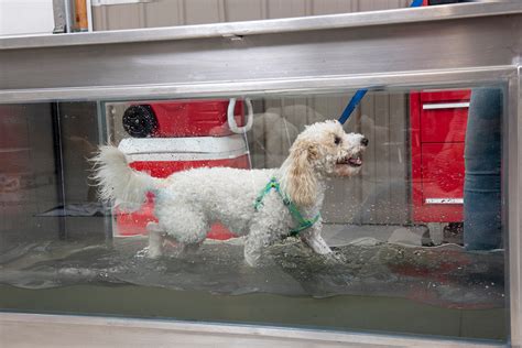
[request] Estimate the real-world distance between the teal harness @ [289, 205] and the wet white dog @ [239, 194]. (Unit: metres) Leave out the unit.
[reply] 0.14
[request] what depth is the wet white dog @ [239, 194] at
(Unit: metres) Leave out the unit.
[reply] 2.29
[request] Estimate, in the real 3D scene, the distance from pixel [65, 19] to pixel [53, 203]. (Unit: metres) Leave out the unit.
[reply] 0.53
